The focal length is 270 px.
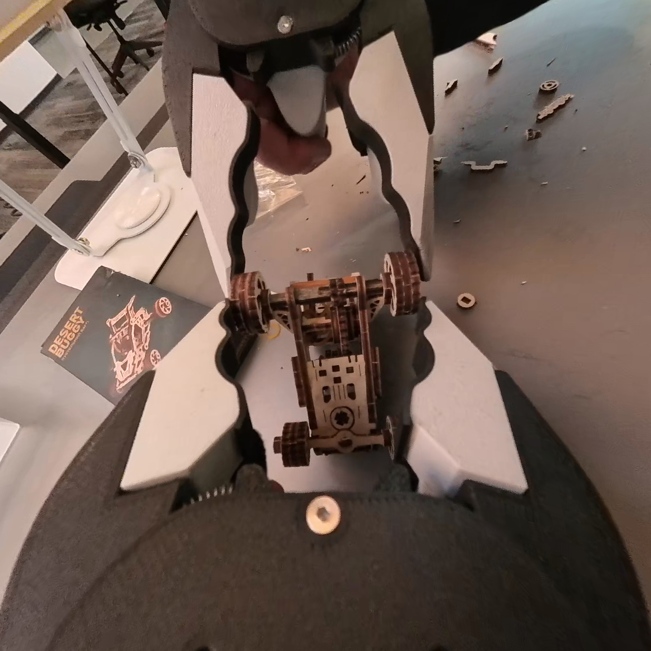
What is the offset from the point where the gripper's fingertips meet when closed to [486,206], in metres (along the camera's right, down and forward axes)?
(0.121, -0.074, 0.054)

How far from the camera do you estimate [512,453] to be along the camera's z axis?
6.3 centimetres

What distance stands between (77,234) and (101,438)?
1.410ft

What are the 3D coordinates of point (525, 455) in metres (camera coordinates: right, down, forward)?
(0.046, 0.030, 0.063)

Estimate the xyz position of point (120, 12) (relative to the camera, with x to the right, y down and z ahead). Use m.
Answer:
(-2.499, -3.816, 3.325)

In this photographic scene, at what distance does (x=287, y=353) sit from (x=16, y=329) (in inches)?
13.53

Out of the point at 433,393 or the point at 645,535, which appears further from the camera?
the point at 645,535

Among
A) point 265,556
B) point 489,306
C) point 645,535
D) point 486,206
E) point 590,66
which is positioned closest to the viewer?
point 265,556

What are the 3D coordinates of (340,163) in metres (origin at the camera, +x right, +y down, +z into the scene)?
(0.015, -0.160, 0.271)

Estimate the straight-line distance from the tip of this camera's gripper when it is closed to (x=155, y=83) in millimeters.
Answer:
639

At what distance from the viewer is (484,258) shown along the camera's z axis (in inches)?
7.46

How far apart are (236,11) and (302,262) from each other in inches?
5.74

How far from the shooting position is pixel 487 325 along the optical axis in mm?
171

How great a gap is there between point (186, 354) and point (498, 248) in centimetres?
20.3

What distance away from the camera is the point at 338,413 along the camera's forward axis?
0.14m

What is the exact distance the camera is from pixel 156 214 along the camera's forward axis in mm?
312

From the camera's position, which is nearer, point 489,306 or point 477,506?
point 477,506

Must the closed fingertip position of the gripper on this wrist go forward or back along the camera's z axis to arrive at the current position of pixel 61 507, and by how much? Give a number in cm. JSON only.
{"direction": "back", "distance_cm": 9.8}

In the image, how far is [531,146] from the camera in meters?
0.21

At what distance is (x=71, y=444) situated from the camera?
22.4cm

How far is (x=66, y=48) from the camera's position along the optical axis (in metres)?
0.24

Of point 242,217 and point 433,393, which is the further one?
point 242,217

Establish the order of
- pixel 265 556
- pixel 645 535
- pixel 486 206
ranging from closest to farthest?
pixel 265 556
pixel 645 535
pixel 486 206

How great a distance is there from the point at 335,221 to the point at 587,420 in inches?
8.46

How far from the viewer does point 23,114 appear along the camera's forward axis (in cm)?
302.8

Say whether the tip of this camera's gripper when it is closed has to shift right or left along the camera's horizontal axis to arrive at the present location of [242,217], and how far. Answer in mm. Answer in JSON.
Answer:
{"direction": "left", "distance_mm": 41}

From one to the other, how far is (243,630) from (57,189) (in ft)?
2.09
